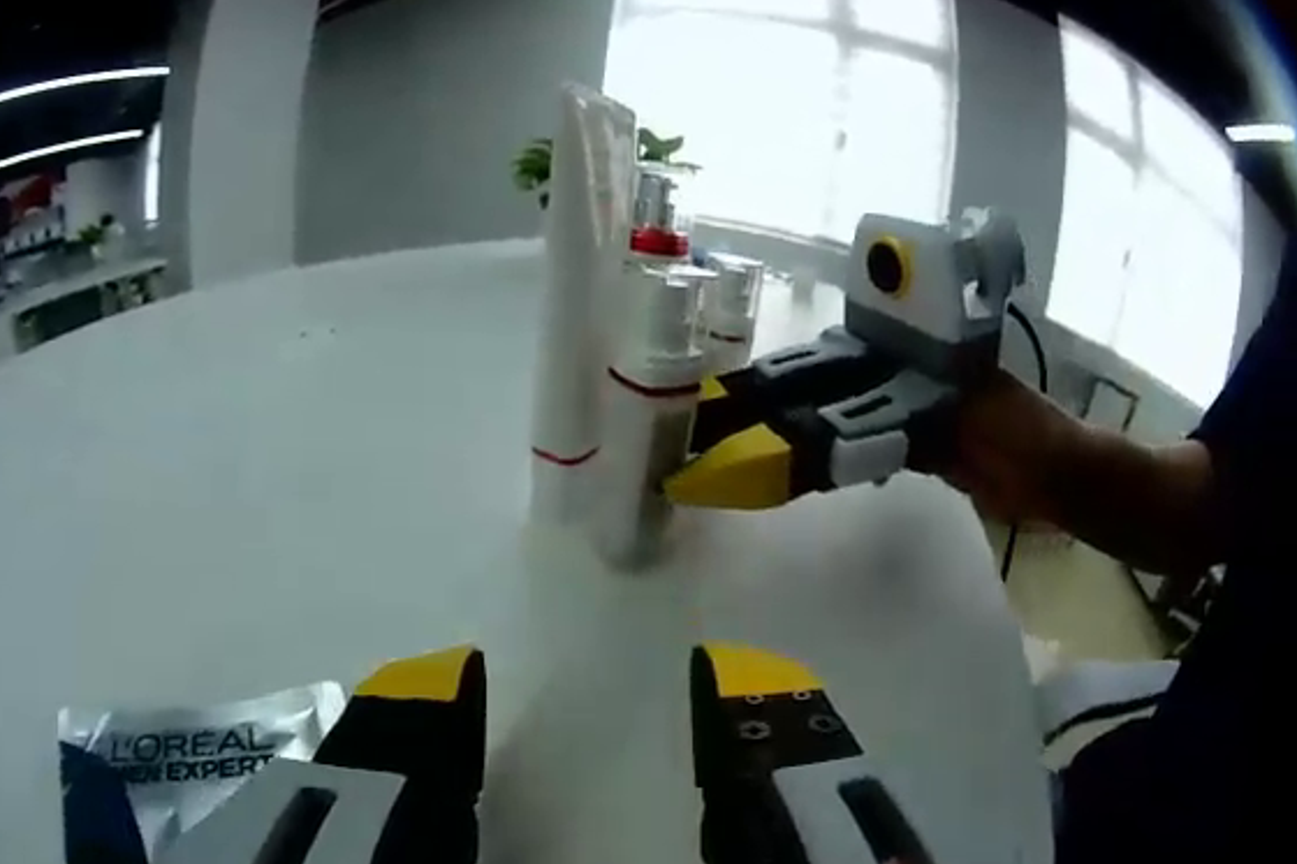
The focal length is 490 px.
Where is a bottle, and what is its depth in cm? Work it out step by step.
Location: (654, 381)
Edge pixels: (602, 406), (691, 423)
Span in the image = √((691 - 602)² + (423 - 406)²) = 91 px
Physical span ≈ 3.4 cm
Distance from the camera = focal length × physical span / span in the image = 490 × 3.4 / 91 = 18.3 cm
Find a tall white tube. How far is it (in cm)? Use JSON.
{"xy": [591, 184], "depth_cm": 16.0}
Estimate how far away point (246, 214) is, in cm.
198.3
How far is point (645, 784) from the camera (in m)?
0.11
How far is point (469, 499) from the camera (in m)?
0.23
